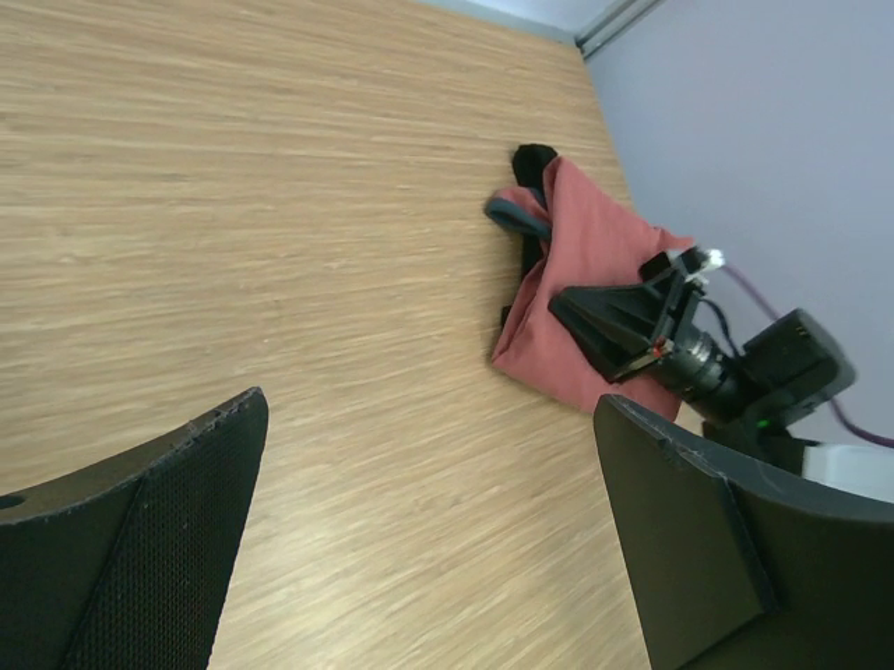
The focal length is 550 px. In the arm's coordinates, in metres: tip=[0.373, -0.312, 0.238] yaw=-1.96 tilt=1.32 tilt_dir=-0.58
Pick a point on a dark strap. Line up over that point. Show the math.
Dark strap: pixel (532, 164)
Going straight down, the gripper lands at: (214, 486)
Offset right in the picture ~ 0.245 m
Offset up in the picture ~ 0.321 m
Picture right, in the arm's axes = (cos(yaw), sin(yaw)) = (cos(-1.96), sin(-1.96)) = (-0.379, -0.925)
Picture up, in the arm's axes = (-sin(yaw), cos(yaw)) = (0.925, -0.379)
Move = offset right * picture right + offset up * picture up = 0.245 * (-0.379, -0.925) + 0.321 * (0.925, -0.379) = (0.204, -0.348) m
Goal = tip + move = (0.373, -0.312) + (0.204, -0.348) = (0.577, -0.660) m
Length of the move = sqrt(0.204**2 + (-0.348)**2) = 0.403 m
Lined up before the move (within 0.02 m)? 0.403 >= 0.02, so no
